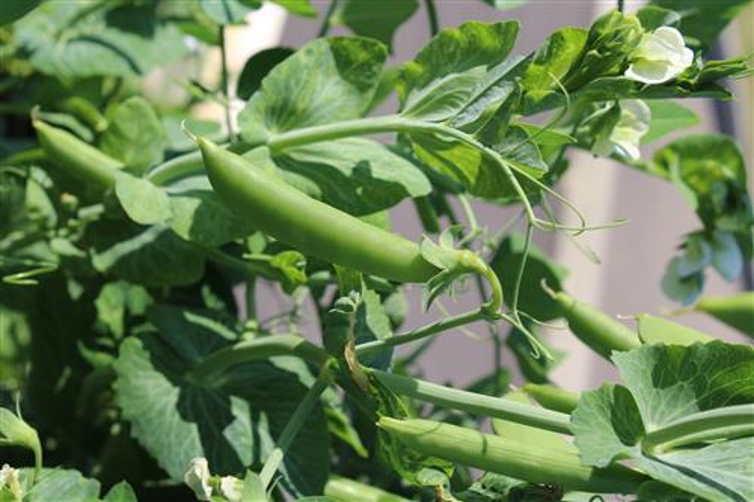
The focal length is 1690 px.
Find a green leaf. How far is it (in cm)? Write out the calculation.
Pixel: (214, 406)
Edge pixels: (121, 352), (327, 468)
Size in the image = √((327 − 121)² + (468 − 352)²) = 236 px
True size ≈ 7.7 cm
Depth = focal length × true size ÷ size in the image = 1690 × 7.7 ÷ 236 = 55.1 cm
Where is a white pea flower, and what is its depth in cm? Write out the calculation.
Pixel: (659, 56)
Edge pixels: (626, 77), (682, 41)
Size in the image = √((682 − 626)² + (77 − 41)²) = 67 px
True size ≈ 1.9 cm
Depth = focal length × true size ÷ size in the image = 1690 × 1.9 ÷ 67 = 47.9 cm
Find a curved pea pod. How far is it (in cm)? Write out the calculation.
Pixel: (510, 457)
Edge pixels: (377, 424), (637, 487)
Size in the image = √((637 − 377)² + (487 − 424)²) = 268 px
True size ≈ 7.1 cm
Depth = focal length × true size ÷ size in the image = 1690 × 7.1 ÷ 268 = 44.8 cm
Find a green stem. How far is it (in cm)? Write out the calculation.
Pixel: (475, 403)
Edge pixels: (374, 374), (569, 425)
Size in the image = √((569 − 374)² + (425 − 374)²) = 202 px
True size ≈ 5.4 cm
Depth = focal length × true size ÷ size in the image = 1690 × 5.4 ÷ 202 = 45.2 cm
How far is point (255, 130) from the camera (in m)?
0.547
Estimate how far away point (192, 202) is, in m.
0.554
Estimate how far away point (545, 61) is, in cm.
49.5
